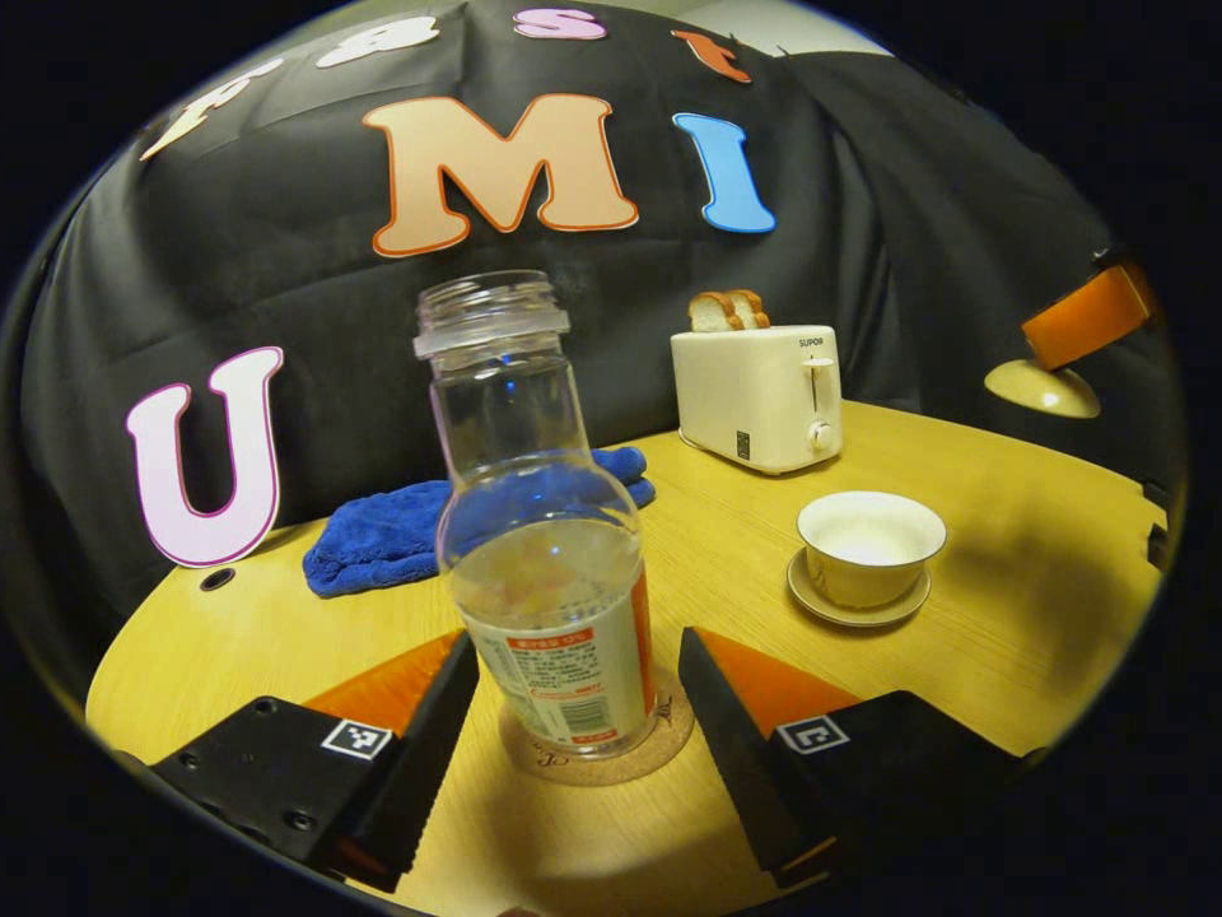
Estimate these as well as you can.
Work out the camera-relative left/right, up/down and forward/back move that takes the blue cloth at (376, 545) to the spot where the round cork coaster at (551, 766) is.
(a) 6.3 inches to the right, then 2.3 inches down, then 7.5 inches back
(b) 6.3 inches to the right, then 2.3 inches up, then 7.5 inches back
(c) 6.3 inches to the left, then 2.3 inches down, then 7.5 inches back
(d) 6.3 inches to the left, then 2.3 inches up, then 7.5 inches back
(a)

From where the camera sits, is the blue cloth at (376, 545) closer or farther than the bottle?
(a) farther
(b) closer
(a)

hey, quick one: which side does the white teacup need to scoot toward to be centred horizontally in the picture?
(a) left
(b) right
(a)

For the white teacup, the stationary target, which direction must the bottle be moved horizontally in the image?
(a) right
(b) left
(a)

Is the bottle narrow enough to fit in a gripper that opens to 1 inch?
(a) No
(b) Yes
(a)

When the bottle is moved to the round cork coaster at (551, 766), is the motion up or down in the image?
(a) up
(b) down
(b)

